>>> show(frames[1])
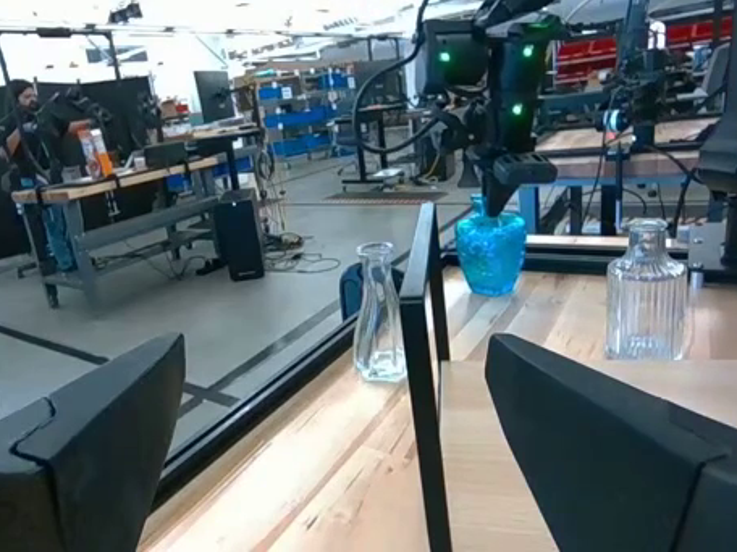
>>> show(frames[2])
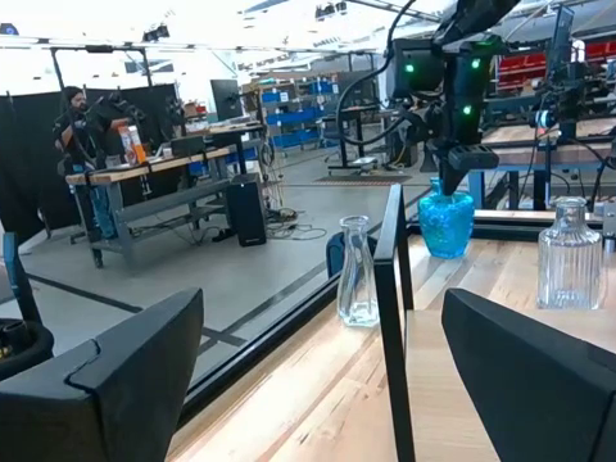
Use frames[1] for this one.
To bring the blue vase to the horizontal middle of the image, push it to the left.
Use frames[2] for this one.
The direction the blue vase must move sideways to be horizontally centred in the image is left.
